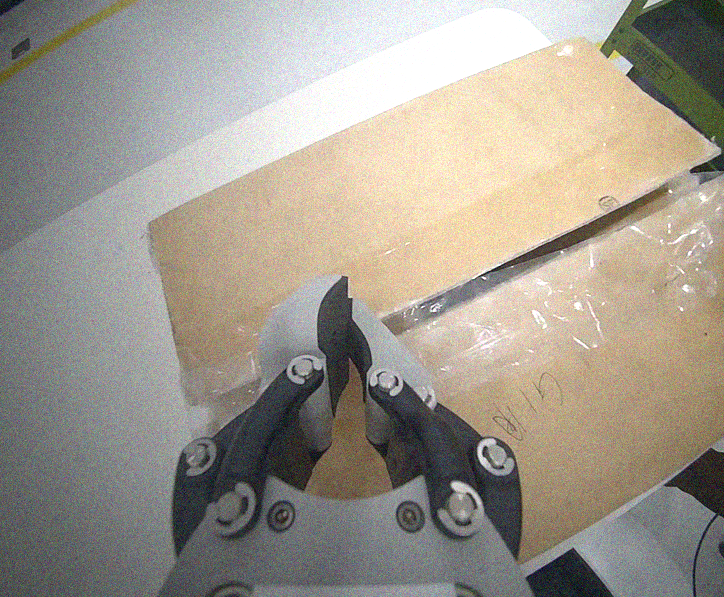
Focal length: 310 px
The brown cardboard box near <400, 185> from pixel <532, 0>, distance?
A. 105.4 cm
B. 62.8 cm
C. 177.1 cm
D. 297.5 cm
C

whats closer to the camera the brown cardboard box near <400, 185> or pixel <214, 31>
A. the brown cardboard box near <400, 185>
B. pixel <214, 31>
A

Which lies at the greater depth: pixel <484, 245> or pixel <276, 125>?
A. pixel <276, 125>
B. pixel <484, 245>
A

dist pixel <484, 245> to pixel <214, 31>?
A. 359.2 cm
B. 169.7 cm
B

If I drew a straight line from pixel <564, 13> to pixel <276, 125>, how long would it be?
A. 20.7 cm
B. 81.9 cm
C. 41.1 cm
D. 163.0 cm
D

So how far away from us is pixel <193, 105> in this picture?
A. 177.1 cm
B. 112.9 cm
B

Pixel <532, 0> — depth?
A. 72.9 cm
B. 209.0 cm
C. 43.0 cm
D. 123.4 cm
D

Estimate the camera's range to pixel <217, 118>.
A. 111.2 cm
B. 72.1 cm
A

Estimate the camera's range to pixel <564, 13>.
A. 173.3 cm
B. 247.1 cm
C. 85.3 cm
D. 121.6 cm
D

